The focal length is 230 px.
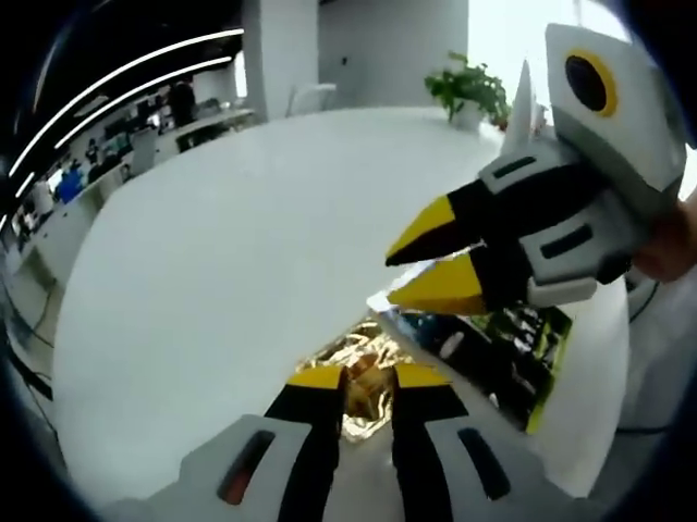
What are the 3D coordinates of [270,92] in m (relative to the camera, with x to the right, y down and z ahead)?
(-0.925, -1.855, 1.961)

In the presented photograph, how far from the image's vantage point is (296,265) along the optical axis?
20.0 cm

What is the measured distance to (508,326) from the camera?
0.144 metres

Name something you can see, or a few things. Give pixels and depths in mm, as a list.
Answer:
- white table (241, 238): 230 mm
- potted plant (471, 87): 599 mm

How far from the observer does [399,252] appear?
12.4 centimetres

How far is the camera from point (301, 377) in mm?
83

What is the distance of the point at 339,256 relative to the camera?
208mm

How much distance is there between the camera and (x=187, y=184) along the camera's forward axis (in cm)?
37.2

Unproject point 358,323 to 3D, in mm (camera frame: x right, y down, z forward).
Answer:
(3, 44, 157)

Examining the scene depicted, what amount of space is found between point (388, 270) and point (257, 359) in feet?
0.410

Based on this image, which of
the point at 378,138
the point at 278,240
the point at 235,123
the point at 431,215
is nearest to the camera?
the point at 431,215

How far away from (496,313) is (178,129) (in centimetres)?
309.7

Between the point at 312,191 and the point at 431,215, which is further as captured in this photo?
the point at 312,191

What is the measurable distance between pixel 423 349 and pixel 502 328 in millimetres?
68

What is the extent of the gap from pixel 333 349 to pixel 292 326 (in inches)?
1.40

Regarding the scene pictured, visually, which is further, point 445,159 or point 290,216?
point 445,159

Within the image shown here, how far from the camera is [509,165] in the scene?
0.095 meters

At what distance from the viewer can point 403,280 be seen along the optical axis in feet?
0.608
